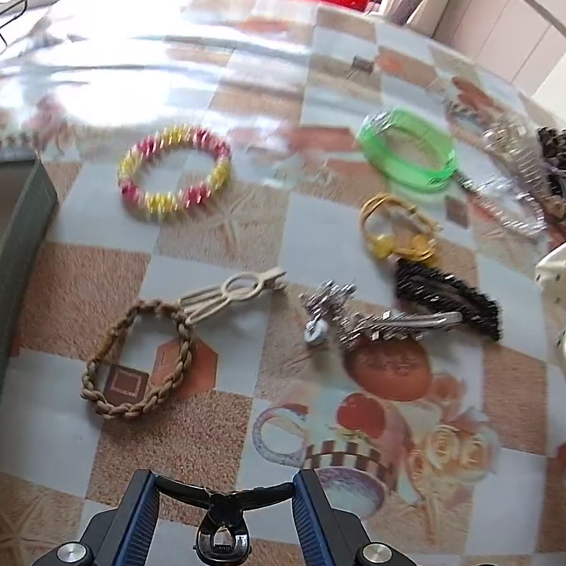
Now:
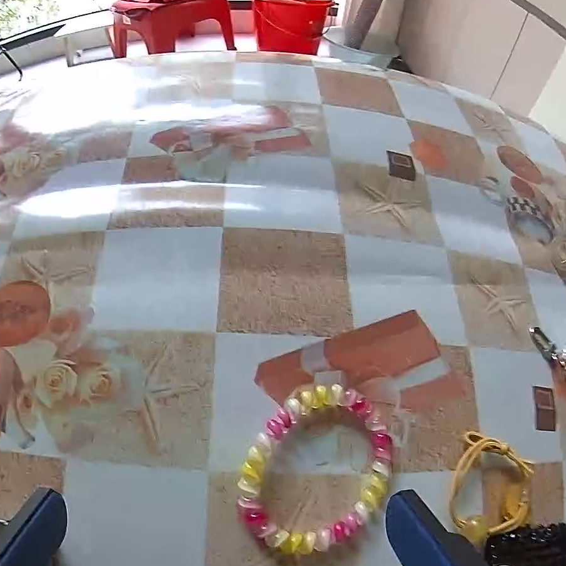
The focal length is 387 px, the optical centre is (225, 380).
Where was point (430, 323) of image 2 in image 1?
[358, 136]
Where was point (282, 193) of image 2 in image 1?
[269, 61]
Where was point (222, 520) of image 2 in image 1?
[184, 196]
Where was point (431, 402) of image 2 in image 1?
[352, 171]
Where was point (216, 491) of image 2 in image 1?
[184, 181]
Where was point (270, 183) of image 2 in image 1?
[263, 56]
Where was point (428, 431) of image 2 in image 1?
[346, 183]
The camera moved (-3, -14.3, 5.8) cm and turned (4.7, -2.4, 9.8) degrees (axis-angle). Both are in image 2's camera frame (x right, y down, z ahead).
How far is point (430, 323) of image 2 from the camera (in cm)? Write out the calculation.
In image 1: (358, 136)
Lens distortion: too large to triangulate
Depth by eye: about 17.9 cm
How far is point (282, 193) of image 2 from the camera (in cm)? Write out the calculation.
In image 1: (269, 61)
Lens distortion: too large to triangulate
Depth by eye: about 20.4 cm
